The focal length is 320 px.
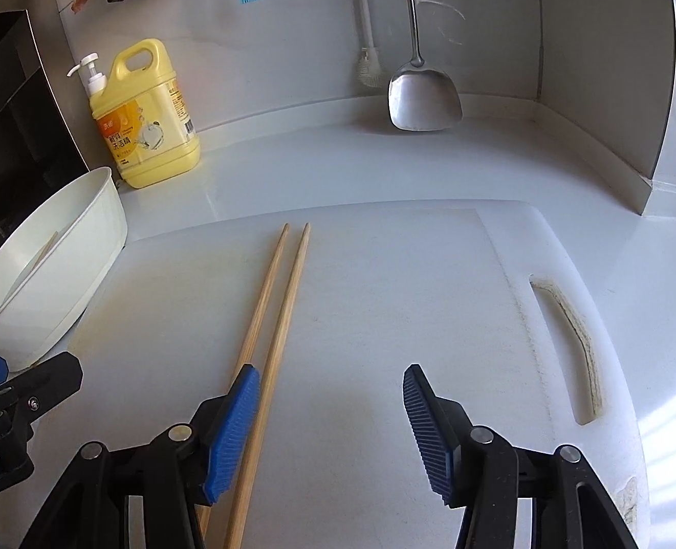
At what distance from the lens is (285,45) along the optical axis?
360 millimetres

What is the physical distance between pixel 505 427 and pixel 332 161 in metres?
0.305

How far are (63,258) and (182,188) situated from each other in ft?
0.674

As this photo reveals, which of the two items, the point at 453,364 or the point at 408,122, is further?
the point at 408,122

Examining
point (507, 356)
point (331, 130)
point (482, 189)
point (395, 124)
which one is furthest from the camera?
point (331, 130)

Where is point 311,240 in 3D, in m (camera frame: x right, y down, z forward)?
(-0.019, -0.025, 0.225)

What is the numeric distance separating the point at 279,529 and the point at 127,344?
0.160 meters

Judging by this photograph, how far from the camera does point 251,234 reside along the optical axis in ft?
0.796

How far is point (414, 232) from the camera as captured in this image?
21.7 cm

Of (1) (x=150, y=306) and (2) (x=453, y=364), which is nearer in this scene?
(2) (x=453, y=364)

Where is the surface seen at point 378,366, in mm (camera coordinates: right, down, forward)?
(20, 45, 148)

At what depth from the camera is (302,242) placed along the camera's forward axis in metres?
0.218

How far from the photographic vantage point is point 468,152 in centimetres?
32.3

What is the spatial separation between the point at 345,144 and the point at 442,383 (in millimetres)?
319

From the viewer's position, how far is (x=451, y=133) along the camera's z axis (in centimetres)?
36.6

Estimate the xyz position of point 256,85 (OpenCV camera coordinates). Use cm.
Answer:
(-11.9, -28.7, 40.1)

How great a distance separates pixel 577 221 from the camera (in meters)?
0.222

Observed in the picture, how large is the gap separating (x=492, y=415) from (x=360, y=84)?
0.448 metres

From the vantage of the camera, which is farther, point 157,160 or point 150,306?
point 157,160

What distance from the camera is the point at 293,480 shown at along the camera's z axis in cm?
11.4

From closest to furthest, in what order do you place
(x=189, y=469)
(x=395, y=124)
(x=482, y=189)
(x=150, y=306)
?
(x=189, y=469)
(x=150, y=306)
(x=482, y=189)
(x=395, y=124)

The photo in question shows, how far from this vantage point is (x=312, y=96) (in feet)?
1.374

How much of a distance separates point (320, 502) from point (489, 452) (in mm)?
80
